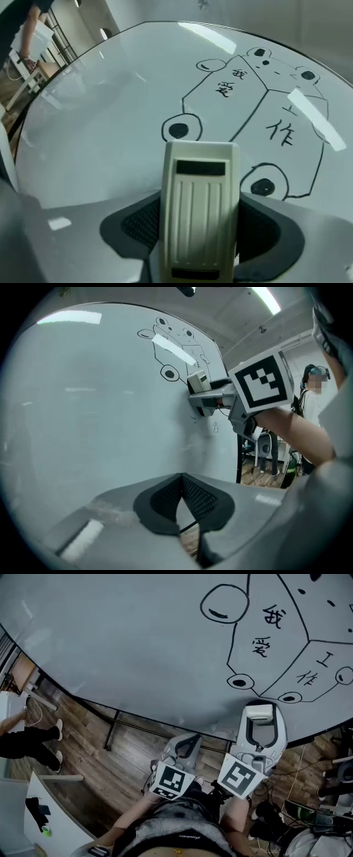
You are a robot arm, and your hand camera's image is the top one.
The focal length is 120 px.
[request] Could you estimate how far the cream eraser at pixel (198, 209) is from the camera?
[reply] It's roughly 6.9 centimetres from the lens.
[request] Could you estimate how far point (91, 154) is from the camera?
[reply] It's roughly 16.5 centimetres from the lens.
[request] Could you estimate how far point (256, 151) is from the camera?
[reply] It's roughly 11.3 centimetres from the lens.
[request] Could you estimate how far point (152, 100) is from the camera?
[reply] It's roughly 18.5 centimetres from the lens.
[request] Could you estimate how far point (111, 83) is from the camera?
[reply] It's roughly 24.6 centimetres from the lens.
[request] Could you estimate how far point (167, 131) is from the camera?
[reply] It's roughly 15.2 centimetres from the lens.
